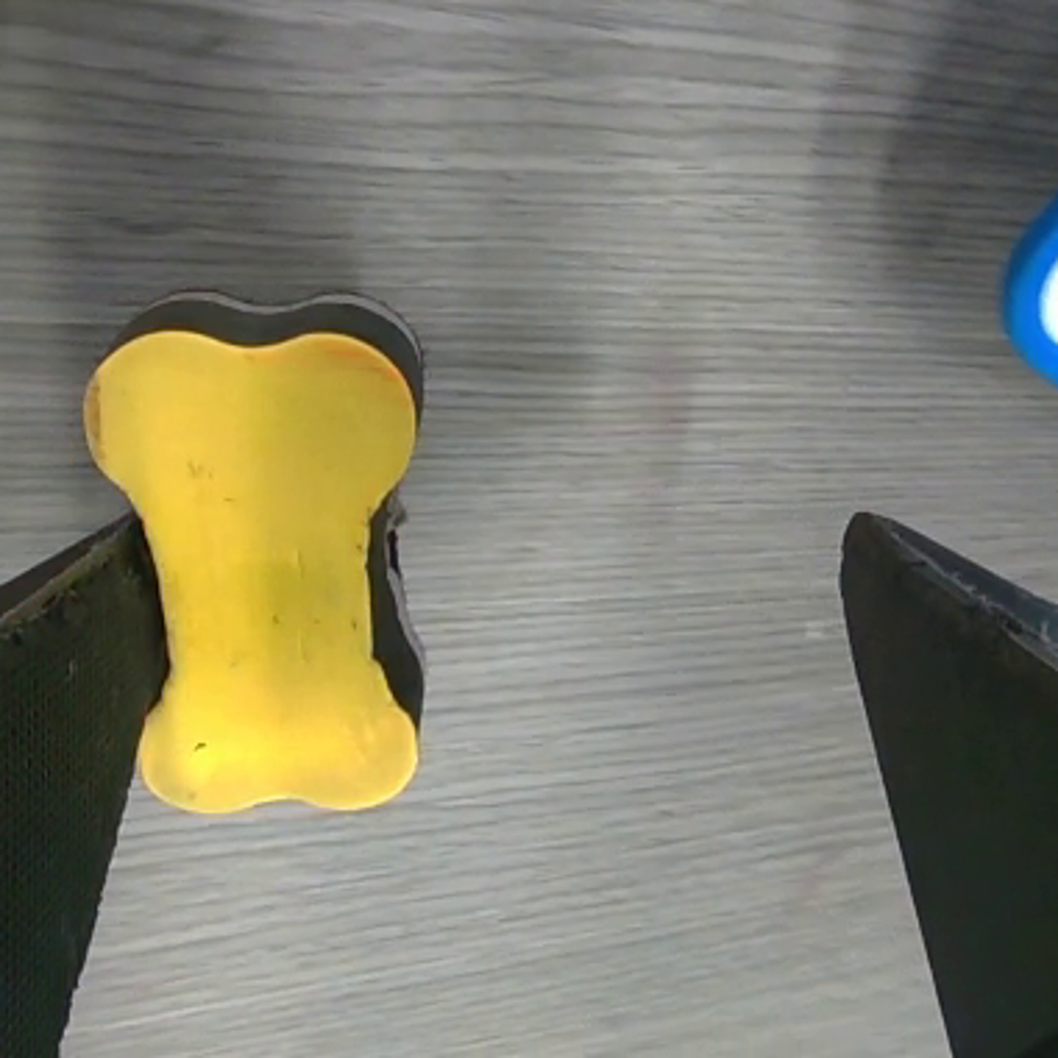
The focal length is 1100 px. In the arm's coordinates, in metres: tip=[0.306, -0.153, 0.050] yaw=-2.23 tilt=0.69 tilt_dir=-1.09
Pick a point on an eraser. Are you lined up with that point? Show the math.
Eraser: at (251, 572)
Going straight down, the gripper lands at: (450, 450)
Error right in the image ≈ -0.035 m
Error up in the image ≈ 0.002 m
Image right, in the arm's axes = (cos(yaw), sin(yaw)) = (cos(-2.23), sin(-2.23)) = (-0.612, -0.790)
Image up, in the arm's axes = (-sin(yaw), cos(yaw)) = (0.790, -0.612)
Move = error right · image right + error up · image up = -0.035 · (-0.612, -0.790) + 0.002 · (0.790, -0.612) = (0.023, 0.026) m
New position = tip + move = (0.306, -0.153) + (0.023, 0.026) = (0.329, -0.127) m
Distance to move = √(0.023² + 0.026²) = 0.035 m
Lined up (within 0.02 m)? 0.035 ≥ 0.02, so no
